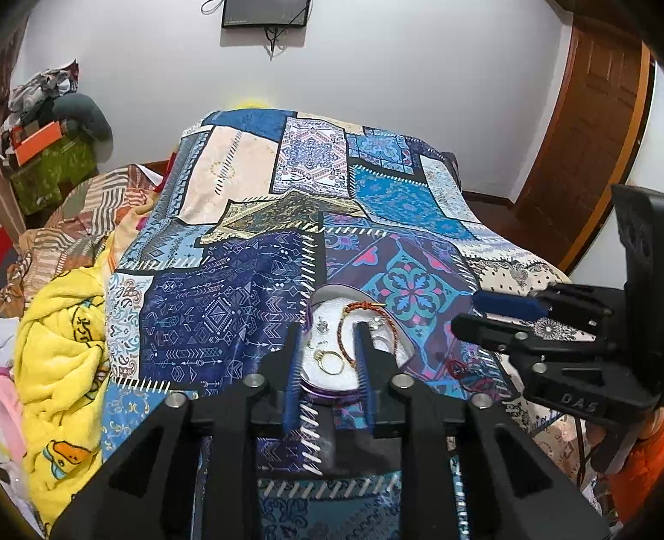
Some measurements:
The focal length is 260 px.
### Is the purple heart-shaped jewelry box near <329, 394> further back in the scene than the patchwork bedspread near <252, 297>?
no

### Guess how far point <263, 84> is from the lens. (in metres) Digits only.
1.035

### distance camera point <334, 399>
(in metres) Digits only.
0.181

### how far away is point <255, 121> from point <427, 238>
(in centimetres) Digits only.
51.6

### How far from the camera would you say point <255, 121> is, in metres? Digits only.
0.570

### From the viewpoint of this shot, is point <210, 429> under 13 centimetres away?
yes

